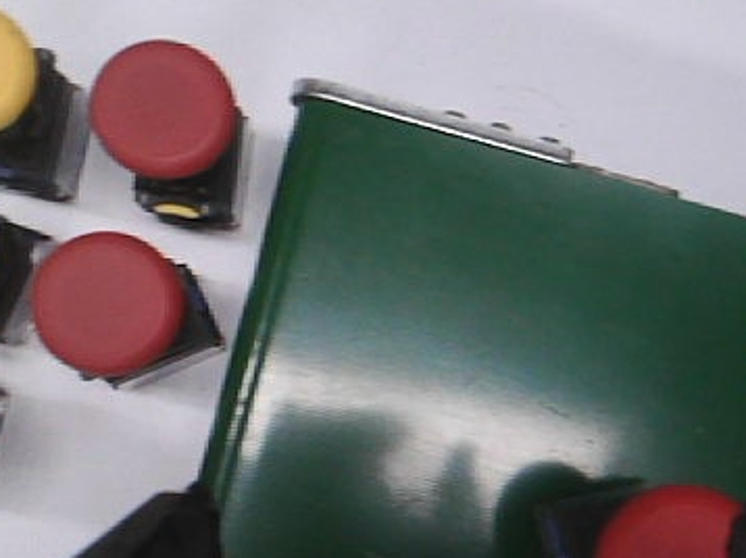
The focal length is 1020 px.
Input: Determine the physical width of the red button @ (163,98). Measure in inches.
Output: 1.5 inches
